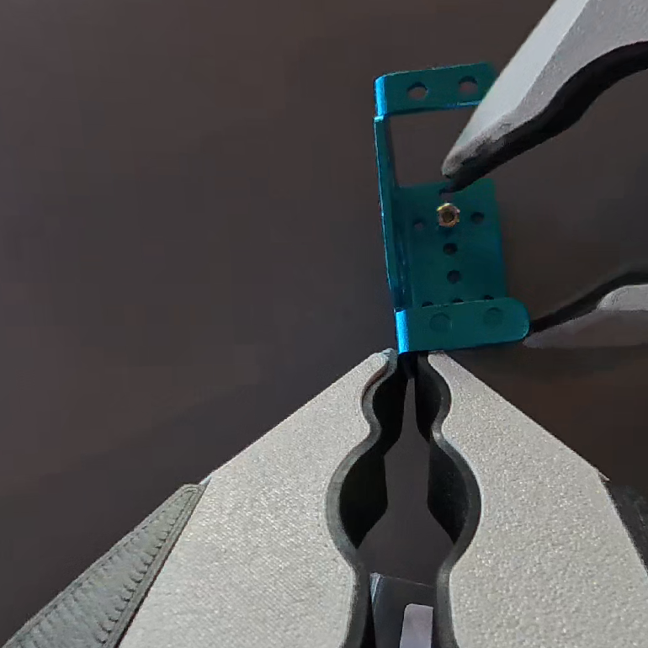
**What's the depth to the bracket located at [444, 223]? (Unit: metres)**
The bracket located at [444, 223] sits about 0.16 m away.

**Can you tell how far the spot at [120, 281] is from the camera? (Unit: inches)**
It's about 7 in away.

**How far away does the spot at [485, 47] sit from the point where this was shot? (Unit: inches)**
I'd say 7 in.

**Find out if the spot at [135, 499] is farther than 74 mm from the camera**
yes

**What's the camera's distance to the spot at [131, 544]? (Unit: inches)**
Estimated at 3 in.

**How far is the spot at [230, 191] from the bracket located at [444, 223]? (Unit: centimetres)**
About 6 cm, straight-line.

